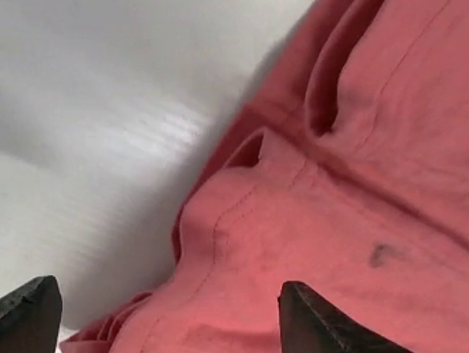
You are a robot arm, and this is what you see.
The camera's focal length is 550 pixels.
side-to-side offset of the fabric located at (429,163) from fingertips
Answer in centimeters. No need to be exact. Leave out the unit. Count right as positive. +9
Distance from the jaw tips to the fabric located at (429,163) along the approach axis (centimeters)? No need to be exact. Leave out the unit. 5
